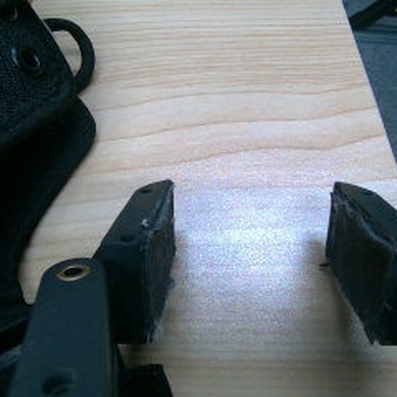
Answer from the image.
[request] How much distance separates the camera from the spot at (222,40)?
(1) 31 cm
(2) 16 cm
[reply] 2
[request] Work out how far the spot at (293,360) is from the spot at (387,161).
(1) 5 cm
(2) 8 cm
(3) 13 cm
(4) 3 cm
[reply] 2
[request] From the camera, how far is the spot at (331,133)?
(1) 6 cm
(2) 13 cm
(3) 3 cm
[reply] 2
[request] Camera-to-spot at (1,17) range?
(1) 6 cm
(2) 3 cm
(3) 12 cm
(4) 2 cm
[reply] 3
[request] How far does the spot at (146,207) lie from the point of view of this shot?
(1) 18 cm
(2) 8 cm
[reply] 2
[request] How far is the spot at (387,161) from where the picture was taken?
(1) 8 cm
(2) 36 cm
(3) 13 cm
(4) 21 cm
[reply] 3
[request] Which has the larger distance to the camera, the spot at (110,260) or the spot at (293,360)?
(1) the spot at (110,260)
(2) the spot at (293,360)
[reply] 2
